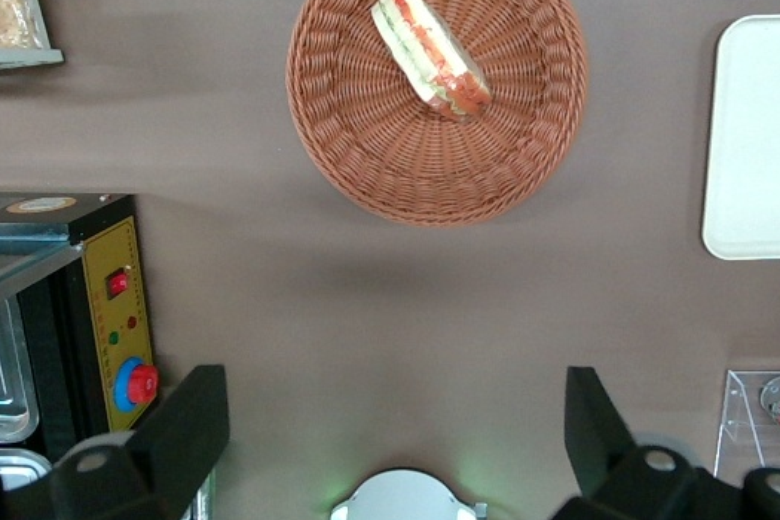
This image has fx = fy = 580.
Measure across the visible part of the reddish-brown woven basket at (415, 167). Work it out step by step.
True span ≈ 29.0 cm
Edges: (287, 73), (586, 73)
Span in the image = 586 - 287 = 299 px
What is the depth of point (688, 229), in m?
0.65
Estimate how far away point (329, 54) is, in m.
0.59
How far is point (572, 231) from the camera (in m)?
0.65
